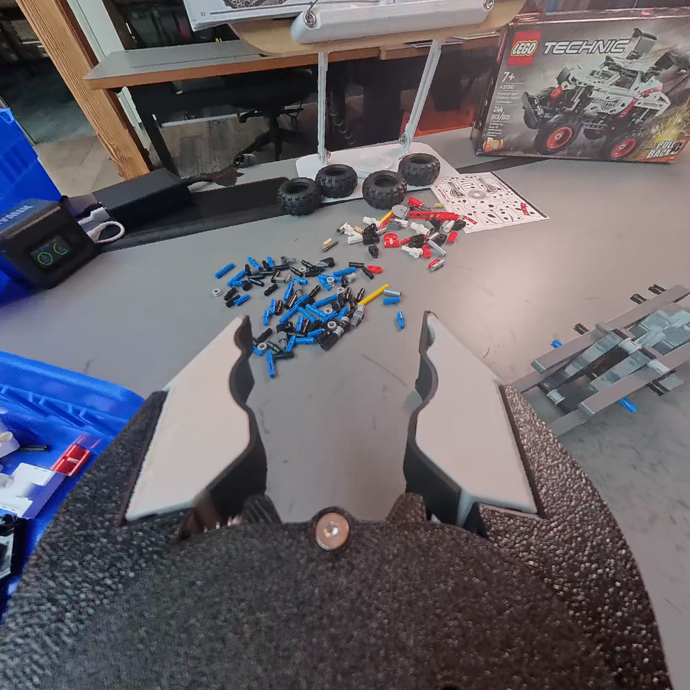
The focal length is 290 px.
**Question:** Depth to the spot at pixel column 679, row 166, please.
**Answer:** Approx. 40.5 cm

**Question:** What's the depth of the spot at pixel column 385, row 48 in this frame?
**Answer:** Approx. 133.2 cm

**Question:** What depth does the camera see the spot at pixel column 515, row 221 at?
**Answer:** Approx. 34.3 cm

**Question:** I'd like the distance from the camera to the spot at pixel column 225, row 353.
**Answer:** Approx. 10.4 cm

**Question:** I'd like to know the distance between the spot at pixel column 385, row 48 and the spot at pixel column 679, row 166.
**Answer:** Approx. 147.5 cm

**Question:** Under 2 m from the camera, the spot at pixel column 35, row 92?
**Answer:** No

